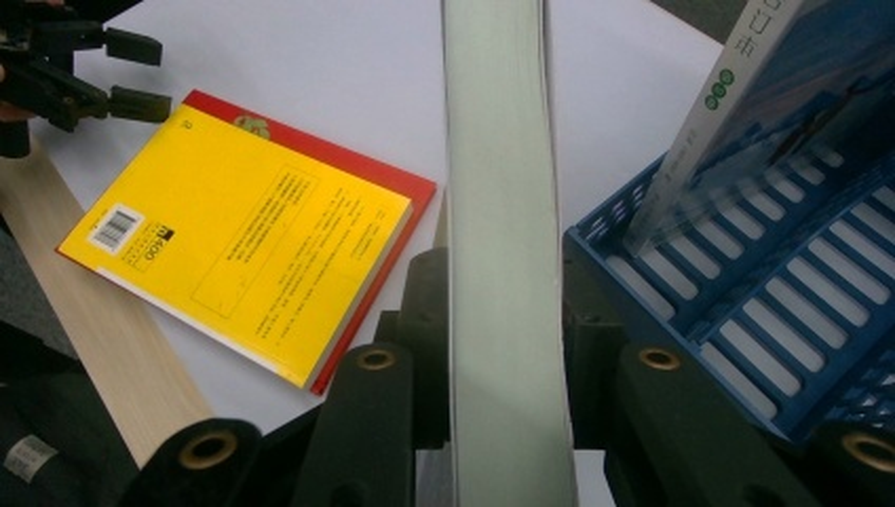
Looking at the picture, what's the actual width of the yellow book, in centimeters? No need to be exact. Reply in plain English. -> The breadth of the yellow book is about 14 centimetres.
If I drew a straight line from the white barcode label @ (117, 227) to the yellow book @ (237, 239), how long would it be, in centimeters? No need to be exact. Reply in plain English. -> The yellow book lies at a distance from the white barcode label of about 10 centimetres.
